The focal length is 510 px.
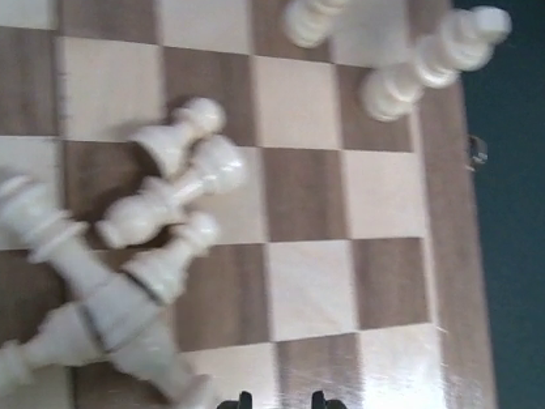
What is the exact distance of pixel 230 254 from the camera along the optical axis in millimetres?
155

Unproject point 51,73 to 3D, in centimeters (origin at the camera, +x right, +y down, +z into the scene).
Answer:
(-6.1, -3.6, 14.6)

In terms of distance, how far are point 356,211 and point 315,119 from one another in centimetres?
3.4

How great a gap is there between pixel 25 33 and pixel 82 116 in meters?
0.027

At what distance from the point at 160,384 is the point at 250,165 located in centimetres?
7.1

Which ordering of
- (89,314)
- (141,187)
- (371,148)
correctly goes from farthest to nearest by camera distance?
(371,148)
(141,187)
(89,314)

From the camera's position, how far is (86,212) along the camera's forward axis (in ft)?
0.467

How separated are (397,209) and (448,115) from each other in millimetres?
45

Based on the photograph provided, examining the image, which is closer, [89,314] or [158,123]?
[89,314]

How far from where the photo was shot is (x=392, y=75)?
0.169m

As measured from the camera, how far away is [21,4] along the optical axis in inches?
5.79

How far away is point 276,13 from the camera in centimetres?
17.6

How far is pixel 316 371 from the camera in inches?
6.22

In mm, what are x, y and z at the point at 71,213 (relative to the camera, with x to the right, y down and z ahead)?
(-55, 3, 141)

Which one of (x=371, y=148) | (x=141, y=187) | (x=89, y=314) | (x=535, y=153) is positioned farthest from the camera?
(x=535, y=153)

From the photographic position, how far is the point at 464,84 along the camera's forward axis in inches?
9.22

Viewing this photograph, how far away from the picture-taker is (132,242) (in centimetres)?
13.5

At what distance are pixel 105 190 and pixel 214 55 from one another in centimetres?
5.5

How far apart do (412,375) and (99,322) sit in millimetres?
105

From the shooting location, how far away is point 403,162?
0.606 feet

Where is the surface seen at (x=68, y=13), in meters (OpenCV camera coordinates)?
(-0.058, -0.054, 0.151)

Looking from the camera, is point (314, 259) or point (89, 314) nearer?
point (89, 314)

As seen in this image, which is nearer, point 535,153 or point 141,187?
point 141,187
